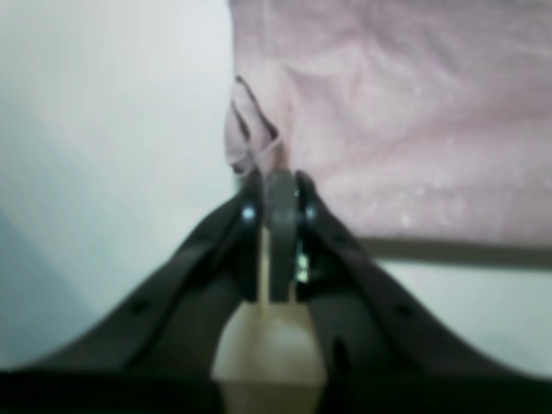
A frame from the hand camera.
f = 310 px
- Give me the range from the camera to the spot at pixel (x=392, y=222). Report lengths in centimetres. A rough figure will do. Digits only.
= 14
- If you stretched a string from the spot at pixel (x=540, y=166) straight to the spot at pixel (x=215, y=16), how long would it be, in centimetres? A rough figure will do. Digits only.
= 16
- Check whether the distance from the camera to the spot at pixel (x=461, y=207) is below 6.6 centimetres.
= no
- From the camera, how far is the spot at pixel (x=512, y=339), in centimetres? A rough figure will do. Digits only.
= 15
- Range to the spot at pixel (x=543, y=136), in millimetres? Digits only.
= 138
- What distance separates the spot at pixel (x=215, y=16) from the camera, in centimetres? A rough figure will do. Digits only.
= 14
